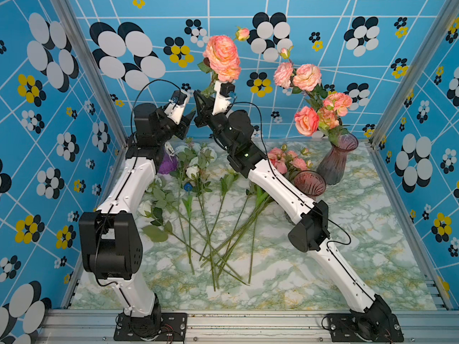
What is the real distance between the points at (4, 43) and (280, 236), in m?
0.95
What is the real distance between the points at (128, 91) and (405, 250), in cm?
118.4
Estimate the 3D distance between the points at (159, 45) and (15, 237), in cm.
72.0
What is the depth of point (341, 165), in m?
0.99
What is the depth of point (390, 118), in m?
1.13
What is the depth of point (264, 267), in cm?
86.4
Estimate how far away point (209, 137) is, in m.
1.26
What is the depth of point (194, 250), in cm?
89.1
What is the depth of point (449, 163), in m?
0.84
